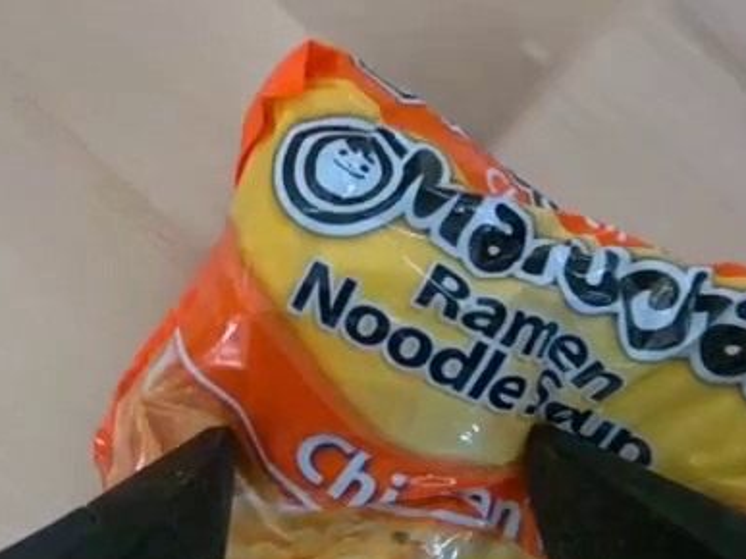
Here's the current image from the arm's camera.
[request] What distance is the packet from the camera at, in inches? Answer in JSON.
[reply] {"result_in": 3.4}
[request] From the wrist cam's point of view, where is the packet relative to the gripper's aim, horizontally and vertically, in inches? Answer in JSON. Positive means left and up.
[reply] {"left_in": 0.0, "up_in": 1.2}
